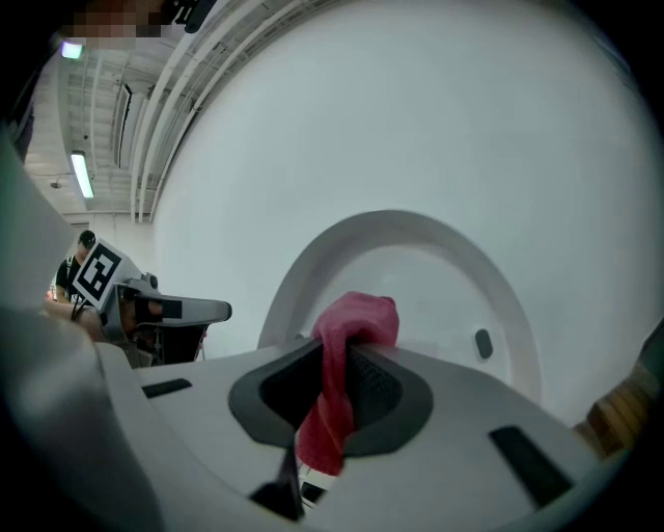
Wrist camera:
- The point at <410, 311> closer than 8.8 cm to the lens?
- no
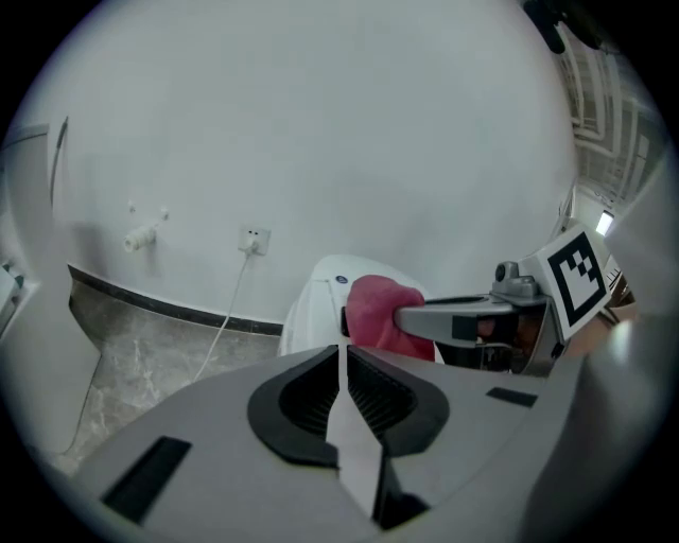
- The point at <268, 172> closer than 20 cm to the lens?
- no
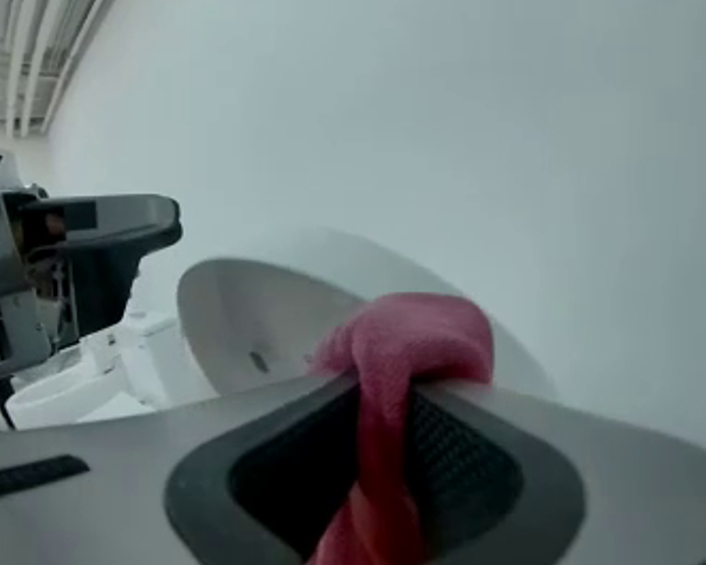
- The point at <210, 24> closer than 50 cm to the lens?
- no
